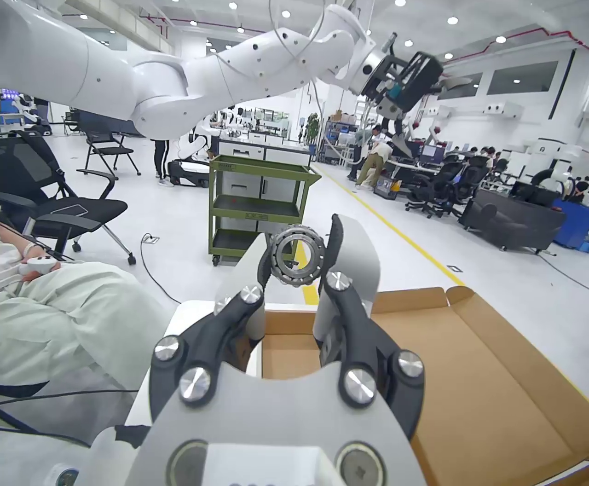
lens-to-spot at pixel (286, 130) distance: 5.36 metres.
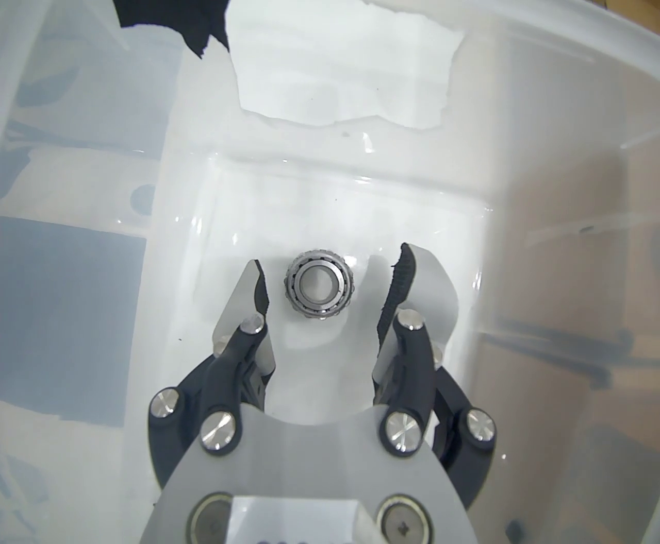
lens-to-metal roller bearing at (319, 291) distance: 0.13 metres.
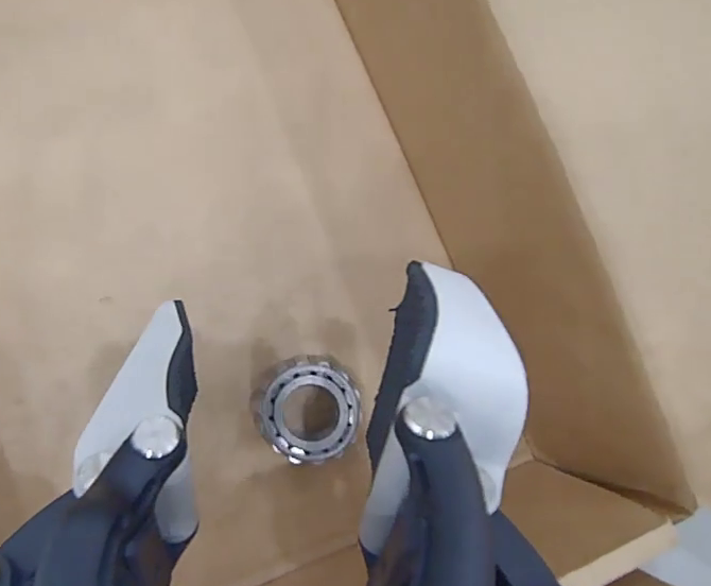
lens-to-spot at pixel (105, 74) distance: 0.18 metres.
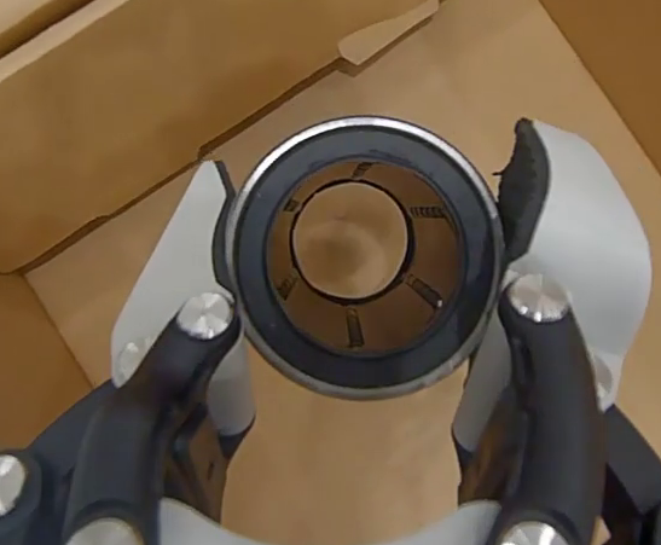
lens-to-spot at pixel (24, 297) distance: 0.19 metres.
